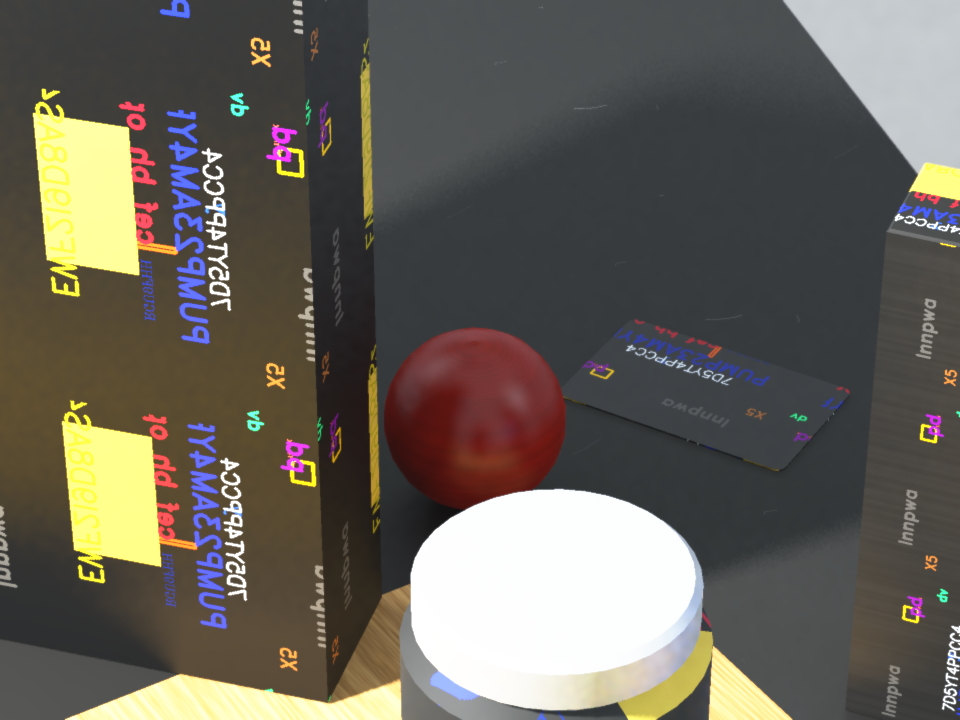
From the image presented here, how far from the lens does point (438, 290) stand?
44.22 inches

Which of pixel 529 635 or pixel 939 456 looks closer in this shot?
pixel 529 635

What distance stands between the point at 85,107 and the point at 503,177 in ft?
1.194

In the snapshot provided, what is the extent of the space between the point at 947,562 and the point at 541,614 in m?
0.182

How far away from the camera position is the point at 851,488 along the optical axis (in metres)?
1.027

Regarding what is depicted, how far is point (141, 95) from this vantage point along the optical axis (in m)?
0.834

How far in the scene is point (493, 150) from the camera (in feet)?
3.947

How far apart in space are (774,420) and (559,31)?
0.919 feet

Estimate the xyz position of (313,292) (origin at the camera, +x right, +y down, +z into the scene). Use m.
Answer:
(-0.045, -0.018, 0.855)

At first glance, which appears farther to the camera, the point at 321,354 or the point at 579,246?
the point at 579,246

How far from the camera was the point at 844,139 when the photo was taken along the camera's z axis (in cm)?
121.0

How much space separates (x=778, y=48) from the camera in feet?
4.163

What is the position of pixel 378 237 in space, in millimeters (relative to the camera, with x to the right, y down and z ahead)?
(-37, -45, 1152)

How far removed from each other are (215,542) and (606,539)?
17.6cm

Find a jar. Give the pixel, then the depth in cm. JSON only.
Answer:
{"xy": [555, 615], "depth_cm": 75.2}

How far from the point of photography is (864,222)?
116.0 cm

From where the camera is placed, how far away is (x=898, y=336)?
85.6 centimetres

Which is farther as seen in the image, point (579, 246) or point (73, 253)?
point (579, 246)
